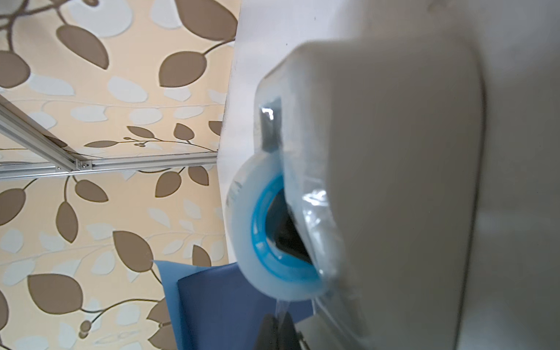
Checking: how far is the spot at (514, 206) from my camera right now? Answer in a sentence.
The range from the camera to the spot at (514, 206) is 0.064 meters.
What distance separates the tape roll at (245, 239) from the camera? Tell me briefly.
The depth of the tape roll at (245, 239) is 0.073 meters.
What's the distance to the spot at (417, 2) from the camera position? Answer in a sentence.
The distance between the camera and the spot at (417, 2) comes out to 0.083 meters.
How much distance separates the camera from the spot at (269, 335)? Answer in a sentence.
By my estimate, the spot at (269, 335) is 0.080 meters from the camera.
